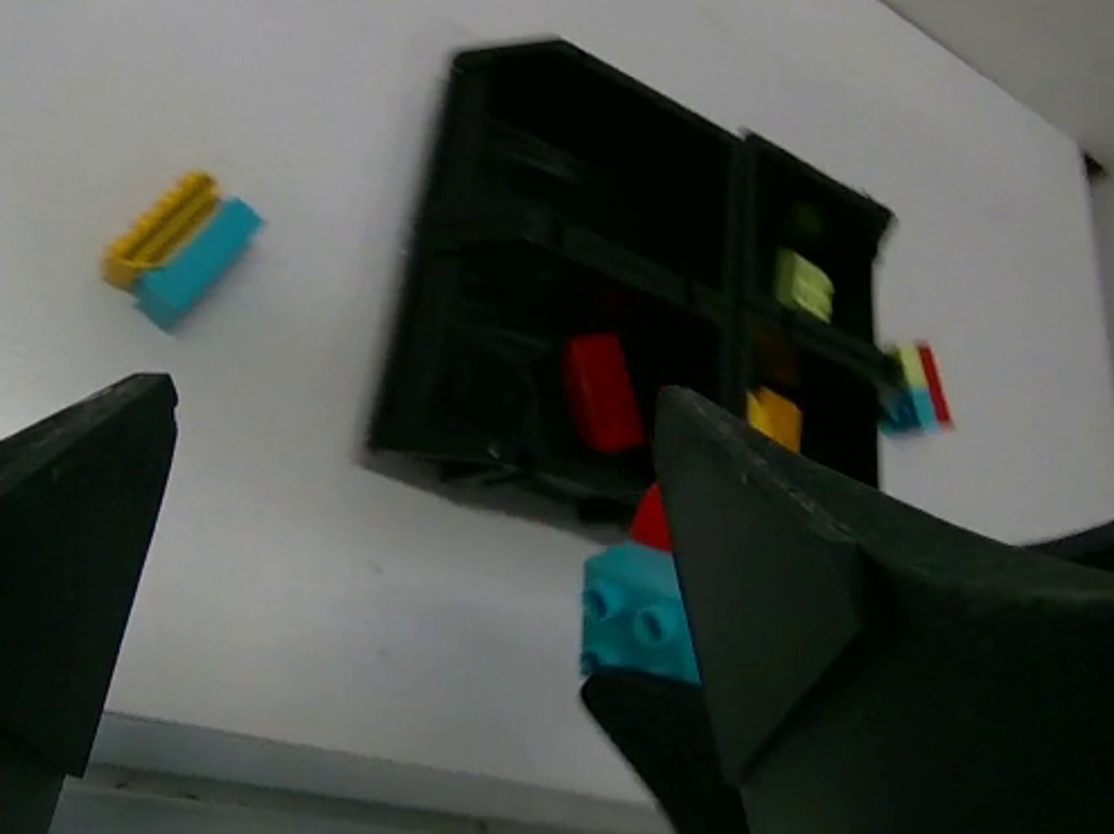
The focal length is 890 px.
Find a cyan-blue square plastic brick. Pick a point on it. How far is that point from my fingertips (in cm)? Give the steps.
Where the fingertips would meet: pixel (408, 400), depth ≈ 14.9 cm
Cyan-blue square plastic brick: pixel (637, 630), depth ≈ 20.3 cm
Ahead = object depth - fingertip depth = 20.3 - 14.9 = 5.4 cm
Right of the fingertips ≈ 5.0 cm
Down from the fingertips ≈ 5.9 cm
Distance = sqrt(ahead^2 + right^2 + down^2) = sqrt(5.4^2 + 5.0^2 + 5.9^2) = 9.4 cm
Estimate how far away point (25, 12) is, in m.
0.423
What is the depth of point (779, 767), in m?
0.094
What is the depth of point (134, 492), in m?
0.132
